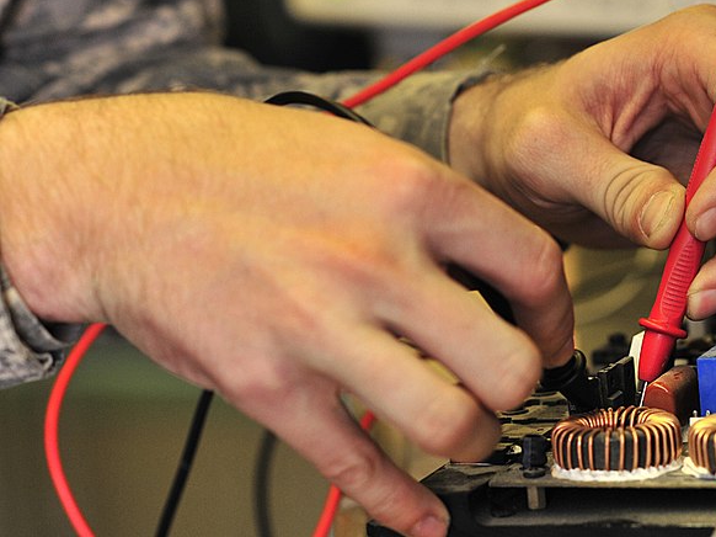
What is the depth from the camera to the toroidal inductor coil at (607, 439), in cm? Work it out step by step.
Opposite edges: (549, 439), (682, 439)
Physical span across the line of sight ≈ 2.9 cm
Apparent span = 682 - 549 = 133 px
Focal length ≈ 3440 px
Depth = focal length · physical span / apparent span = 3440 · 2.9 / 133 = 75.0 cm
